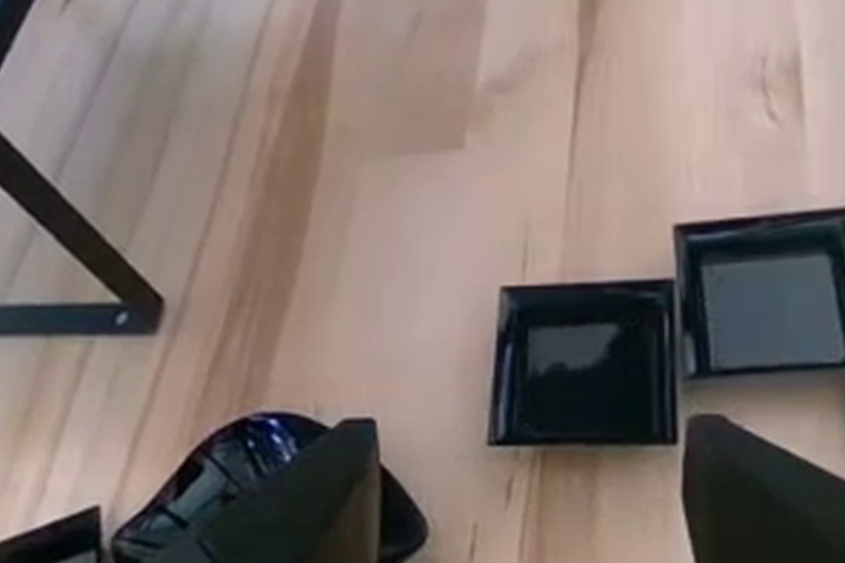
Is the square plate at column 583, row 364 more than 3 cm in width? Yes
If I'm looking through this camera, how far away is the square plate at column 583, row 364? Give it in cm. 33 cm
